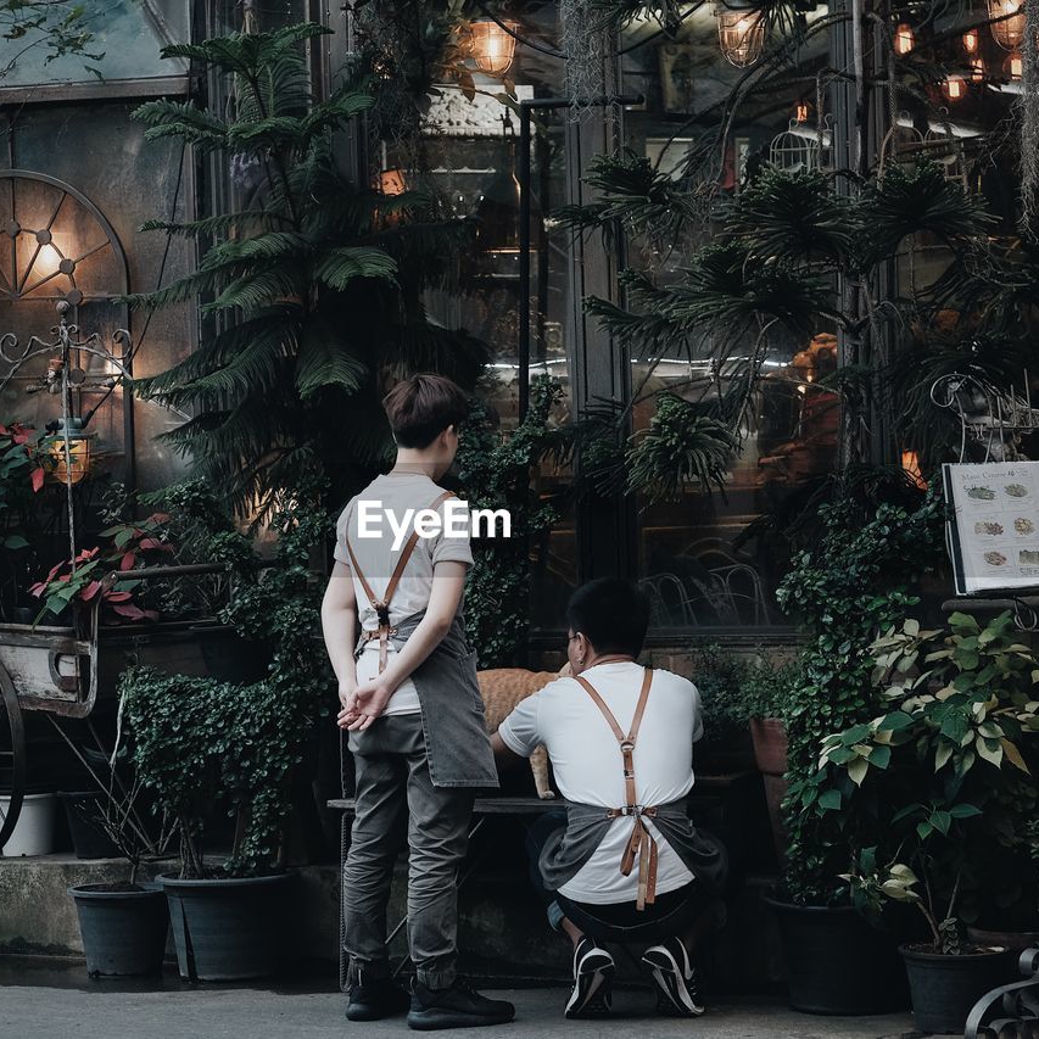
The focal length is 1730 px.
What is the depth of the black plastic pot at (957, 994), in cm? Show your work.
Opposite edges: (906, 977), (1017, 977)
Real span ≈ 36.3 cm
Span in pixels = 1017 - 906 = 111 px
Distance from the camera = focal length × real span / span in pixels = 1730 × 36.3 / 111 = 565.8 cm
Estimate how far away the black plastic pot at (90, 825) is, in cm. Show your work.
Opposite edges: (82, 791), (97, 859)
Real span ≈ 30.5 cm
Span in pixels = √((97 - 82)² + (859 - 791)²) = 70 px
Distance from the camera = focal length × real span / span in pixels = 1730 × 30.5 / 70 = 753.8 cm
